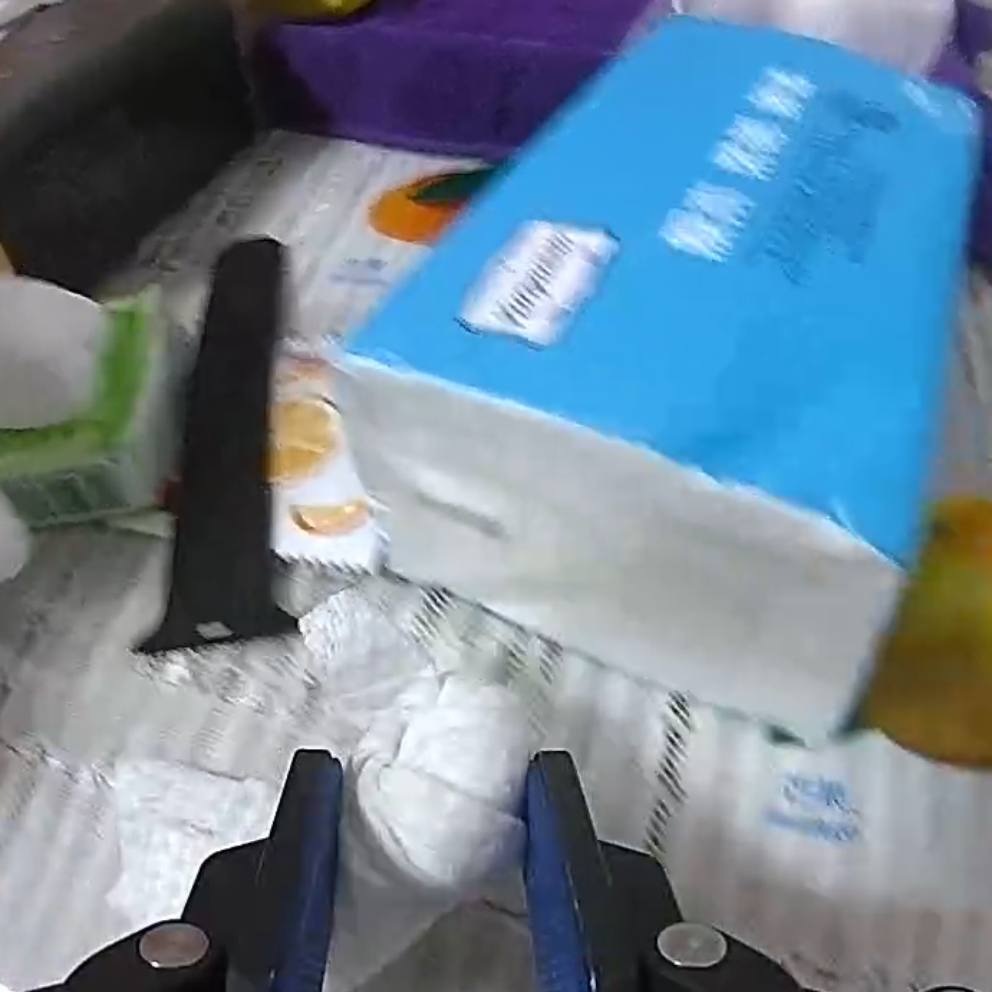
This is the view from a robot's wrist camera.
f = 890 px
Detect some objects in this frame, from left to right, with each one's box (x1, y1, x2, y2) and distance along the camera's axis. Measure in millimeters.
- black strap: [136, 238, 297, 655], 168 mm
- blue tissue pack: [343, 17, 979, 741], 111 mm

